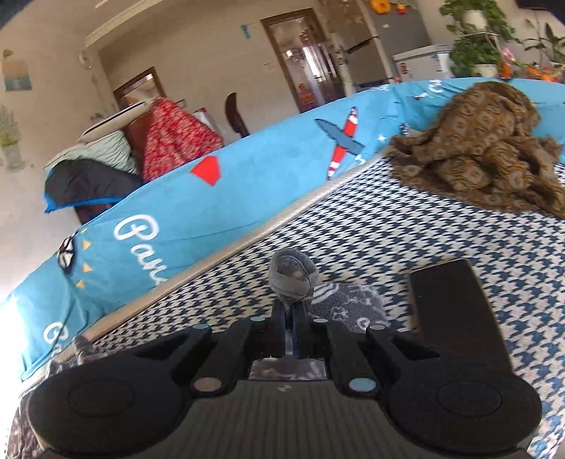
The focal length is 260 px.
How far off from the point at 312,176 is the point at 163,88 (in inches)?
147.17

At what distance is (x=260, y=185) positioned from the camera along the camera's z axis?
19.74 inches

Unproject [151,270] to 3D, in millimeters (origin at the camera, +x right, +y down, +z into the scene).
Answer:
(-243, 45, 440)

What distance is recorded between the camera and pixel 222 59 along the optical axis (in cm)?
301.5

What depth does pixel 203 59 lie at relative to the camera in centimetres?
295.0

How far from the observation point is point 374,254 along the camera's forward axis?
325mm

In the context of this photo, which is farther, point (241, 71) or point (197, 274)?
point (241, 71)

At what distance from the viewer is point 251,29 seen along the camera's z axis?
288.7 cm

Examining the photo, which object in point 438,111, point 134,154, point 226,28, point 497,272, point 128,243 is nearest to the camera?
point 497,272

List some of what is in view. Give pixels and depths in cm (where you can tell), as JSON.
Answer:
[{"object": "sleeve cuff", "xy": [292, 275]}, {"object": "seat", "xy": [406, 233], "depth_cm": 33.2}, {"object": "crumpled brown patterned blanket", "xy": [487, 155], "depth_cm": 28.2}]

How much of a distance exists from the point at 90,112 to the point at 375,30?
251.5cm

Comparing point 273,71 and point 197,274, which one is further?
point 273,71

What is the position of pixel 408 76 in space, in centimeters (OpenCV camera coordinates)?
(90.3, -123.1, 146.9)

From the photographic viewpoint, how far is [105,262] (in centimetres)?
40.6

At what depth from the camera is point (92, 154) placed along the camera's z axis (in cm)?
99.3

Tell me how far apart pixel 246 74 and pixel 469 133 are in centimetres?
374.9

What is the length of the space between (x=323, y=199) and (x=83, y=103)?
2470 millimetres

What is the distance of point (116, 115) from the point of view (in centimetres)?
95.4
